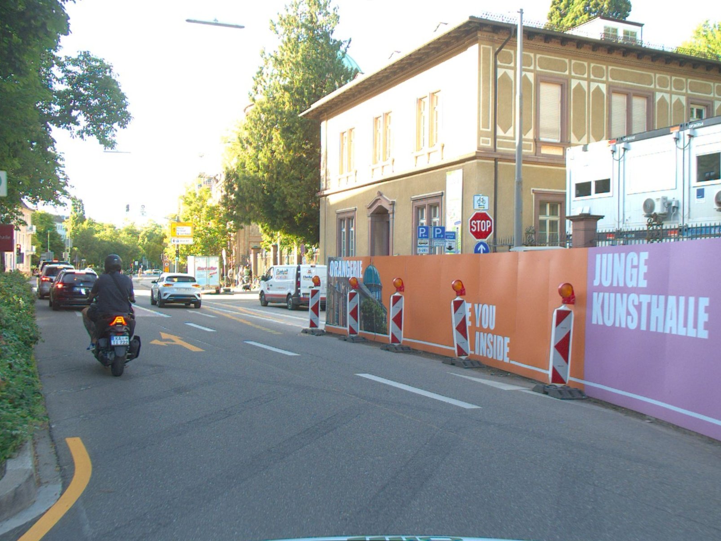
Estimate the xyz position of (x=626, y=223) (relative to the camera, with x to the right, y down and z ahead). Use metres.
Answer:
(8.21, -1.37, 22.37)

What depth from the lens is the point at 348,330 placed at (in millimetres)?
18129

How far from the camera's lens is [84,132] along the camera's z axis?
22.1 metres

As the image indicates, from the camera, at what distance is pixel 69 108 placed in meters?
22.7

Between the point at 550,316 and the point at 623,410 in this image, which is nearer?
the point at 623,410

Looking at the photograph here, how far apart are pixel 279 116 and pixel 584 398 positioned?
3532 cm

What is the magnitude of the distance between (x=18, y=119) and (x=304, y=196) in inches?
995

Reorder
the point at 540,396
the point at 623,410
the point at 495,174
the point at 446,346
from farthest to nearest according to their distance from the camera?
the point at 495,174, the point at 446,346, the point at 540,396, the point at 623,410

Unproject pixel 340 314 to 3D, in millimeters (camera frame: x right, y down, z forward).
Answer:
(-521, 1076, 18964)

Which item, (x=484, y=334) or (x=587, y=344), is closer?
(x=587, y=344)

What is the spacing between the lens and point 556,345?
1027 centimetres

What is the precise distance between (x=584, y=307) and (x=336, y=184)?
99.5 feet

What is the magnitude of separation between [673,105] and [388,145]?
41.5 feet

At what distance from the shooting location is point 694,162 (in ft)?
66.1

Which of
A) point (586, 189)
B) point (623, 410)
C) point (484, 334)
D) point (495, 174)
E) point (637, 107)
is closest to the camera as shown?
point (623, 410)

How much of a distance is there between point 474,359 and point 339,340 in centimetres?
517

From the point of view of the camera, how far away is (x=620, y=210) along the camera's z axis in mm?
22588

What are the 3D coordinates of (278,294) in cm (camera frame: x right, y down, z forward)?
(-379, 104, 3357)

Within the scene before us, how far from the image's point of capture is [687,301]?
314 inches

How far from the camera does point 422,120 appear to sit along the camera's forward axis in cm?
3146

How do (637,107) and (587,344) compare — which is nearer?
(587,344)

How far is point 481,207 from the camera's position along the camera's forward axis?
906 inches

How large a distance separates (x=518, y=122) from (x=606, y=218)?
4242 millimetres
